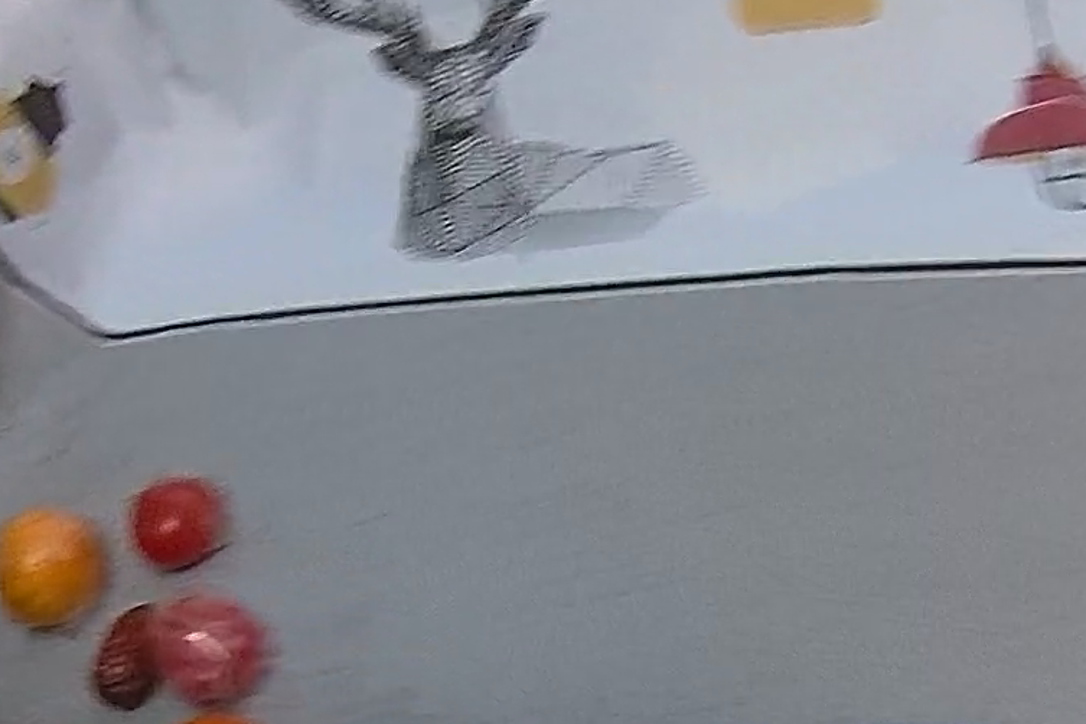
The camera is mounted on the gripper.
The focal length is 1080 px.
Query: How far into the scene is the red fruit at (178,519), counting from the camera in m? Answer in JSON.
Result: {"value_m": 0.338}
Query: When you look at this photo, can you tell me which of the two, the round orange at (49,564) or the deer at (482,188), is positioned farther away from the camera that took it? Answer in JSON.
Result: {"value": "deer"}
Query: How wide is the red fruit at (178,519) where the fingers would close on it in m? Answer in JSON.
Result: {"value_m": 0.032}
